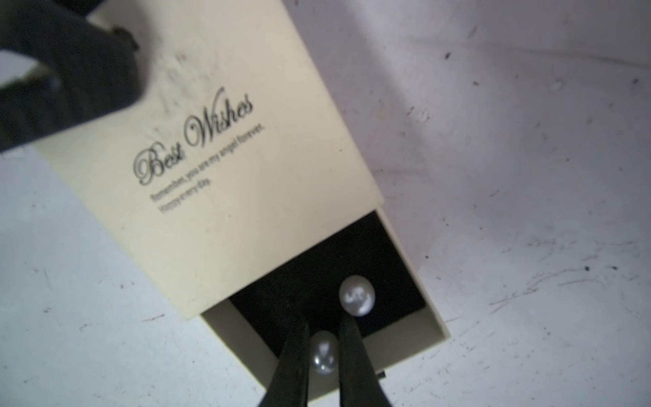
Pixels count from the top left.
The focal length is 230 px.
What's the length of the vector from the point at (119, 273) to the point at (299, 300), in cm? 9.5 cm
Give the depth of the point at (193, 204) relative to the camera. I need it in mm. 71 mm
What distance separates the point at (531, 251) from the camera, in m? 0.114 m
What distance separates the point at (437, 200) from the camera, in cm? 10.6 cm
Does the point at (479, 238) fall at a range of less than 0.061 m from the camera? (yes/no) no
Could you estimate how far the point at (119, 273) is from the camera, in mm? 115 mm
